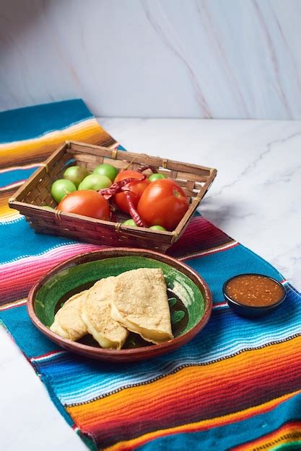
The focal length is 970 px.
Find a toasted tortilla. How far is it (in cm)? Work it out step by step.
Position in the image: (143, 304)
Endpoints: (128, 271), (159, 343)
Size in the image = √((159 − 128)² + (343 − 271)²) = 78 px
Physical size ≈ 8.8 cm
Distance from the camera = focal length × physical size ÷ size in the image = 970 × 8.8 ÷ 78 = 109.4 cm
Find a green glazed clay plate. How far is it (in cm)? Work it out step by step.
Position in the image: (114, 265)
Endpoints: (29, 295), (211, 304)
Size in the image = √((211 − 29)² + (304 − 295)²) = 182 px
Physical size ≈ 21.7 cm
Distance from the camera = focal length × physical size ÷ size in the image = 970 × 21.7 ÷ 182 = 115.7 cm
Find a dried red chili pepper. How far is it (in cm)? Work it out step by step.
Position in the image: (127, 193)
Endpoints: (115, 181), (144, 226)
Size in the image = √((144 − 115)² + (226 − 181)²) = 54 px
Physical size ≈ 7.3 cm
Distance from the camera = focal length × physical size ÷ size in the image = 970 × 7.3 ÷ 54 = 131.1 cm
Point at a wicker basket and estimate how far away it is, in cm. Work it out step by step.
Position in the image: (102, 228)
Endpoints: (10, 199), (205, 193)
Size in the image = √((205 − 10)² + (199 − 193)²) = 195 px
Physical size ≈ 26.9 cm
Distance from the camera = focal length × physical size ÷ size in the image = 970 × 26.9 ÷ 195 = 133.8 cm
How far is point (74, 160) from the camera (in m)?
1.462
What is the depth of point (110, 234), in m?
1.263
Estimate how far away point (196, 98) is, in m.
1.697
